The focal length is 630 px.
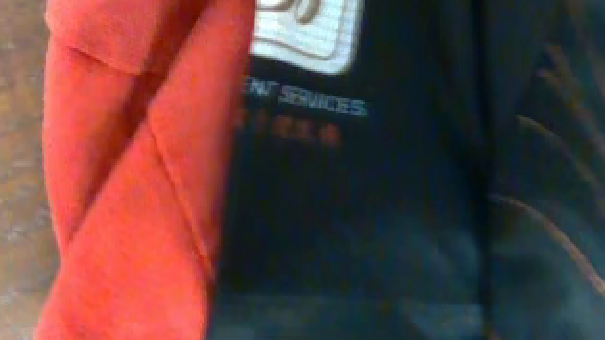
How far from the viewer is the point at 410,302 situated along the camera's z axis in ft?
0.421

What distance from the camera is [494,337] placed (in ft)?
0.429

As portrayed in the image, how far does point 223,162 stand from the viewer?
12.1cm

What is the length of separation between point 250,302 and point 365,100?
0.151ft

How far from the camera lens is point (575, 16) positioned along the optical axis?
0.427ft

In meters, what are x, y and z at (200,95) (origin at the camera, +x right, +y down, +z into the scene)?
(-0.020, -0.014, 0.121)

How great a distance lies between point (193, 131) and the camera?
121mm

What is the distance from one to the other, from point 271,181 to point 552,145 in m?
0.060

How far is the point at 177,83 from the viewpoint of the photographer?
0.395 ft

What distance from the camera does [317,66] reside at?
0.124 metres

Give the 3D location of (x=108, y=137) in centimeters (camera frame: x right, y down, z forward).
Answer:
(-3.7, -0.6, 12.0)

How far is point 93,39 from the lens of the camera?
11.6 centimetres

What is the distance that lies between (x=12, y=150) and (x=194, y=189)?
44mm

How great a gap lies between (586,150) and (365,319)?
5.9 cm

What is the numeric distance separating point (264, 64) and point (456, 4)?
0.136ft

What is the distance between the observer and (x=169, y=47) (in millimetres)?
120

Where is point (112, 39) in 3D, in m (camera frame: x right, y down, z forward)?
(-0.036, -0.024, 0.117)
